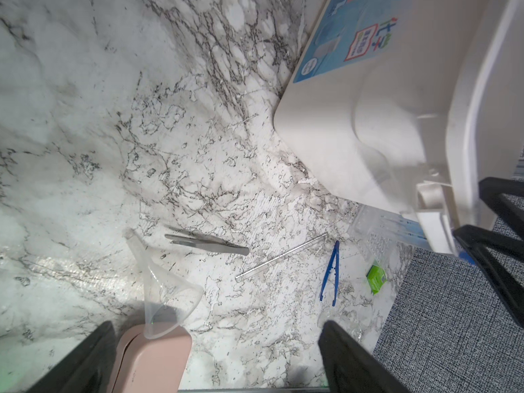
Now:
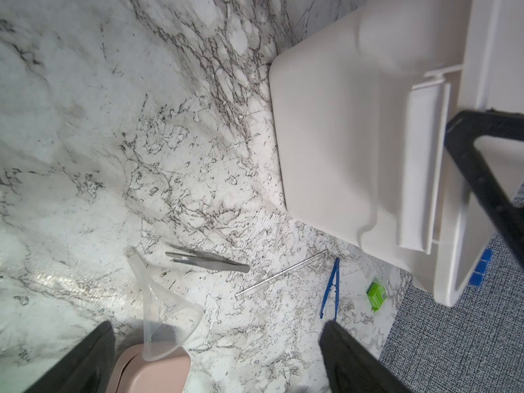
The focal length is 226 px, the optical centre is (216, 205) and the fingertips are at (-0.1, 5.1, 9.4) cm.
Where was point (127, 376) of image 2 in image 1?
[129, 354]
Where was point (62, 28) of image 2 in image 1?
[51, 2]
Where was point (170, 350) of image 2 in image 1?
[170, 328]
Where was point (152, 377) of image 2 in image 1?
[155, 355]
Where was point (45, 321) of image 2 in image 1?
[47, 302]
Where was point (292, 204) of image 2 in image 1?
[292, 187]
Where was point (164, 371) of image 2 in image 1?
[166, 350]
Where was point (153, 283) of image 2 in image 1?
[153, 265]
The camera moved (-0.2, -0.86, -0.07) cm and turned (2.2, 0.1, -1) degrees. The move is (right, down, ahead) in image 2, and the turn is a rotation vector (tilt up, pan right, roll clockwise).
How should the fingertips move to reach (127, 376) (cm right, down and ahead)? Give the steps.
In image 1: (129, 354)
Lens distortion: small, but non-square pixels can throw off triangulation
Estimated depth ≈ 19.2 cm
Right of the camera ≈ -7.6 cm
Down from the camera ≈ 13.6 cm
Offset = (right, down, depth) - fingertips = (-7.6, 13.6, 19.2) - (-0.1, 5.1, 9.4) = (-7.5, 8.5, 9.8) cm
Is that point where the fingertips would close? no
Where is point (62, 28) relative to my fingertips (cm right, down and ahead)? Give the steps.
In image 1: (51, 2)
Lens distortion: small, but non-square pixels can throw off triangulation
Estimated depth ≈ 15.3 cm
Right of the camera ≈ -10.5 cm
Down from the camera ≈ -11.3 cm
Offset = (right, down, depth) - fingertips = (-10.5, -11.3, 15.3) - (-0.1, 5.1, 9.4) = (-10.4, -16.4, 5.9) cm
Is that point where the fingertips would close? no
